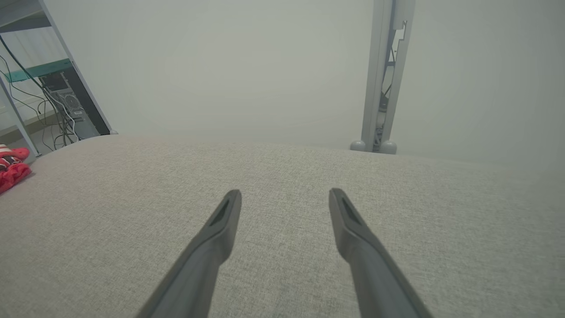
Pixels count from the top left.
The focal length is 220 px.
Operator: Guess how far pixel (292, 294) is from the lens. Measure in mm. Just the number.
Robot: 141
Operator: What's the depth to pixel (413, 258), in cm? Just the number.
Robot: 15.4
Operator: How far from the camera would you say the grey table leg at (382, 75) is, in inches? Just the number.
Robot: 19.1
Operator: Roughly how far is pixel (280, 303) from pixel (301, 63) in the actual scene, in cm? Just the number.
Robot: 52.3
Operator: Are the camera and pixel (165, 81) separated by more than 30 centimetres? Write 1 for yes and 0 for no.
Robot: 1
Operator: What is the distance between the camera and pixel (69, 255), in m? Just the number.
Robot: 0.188
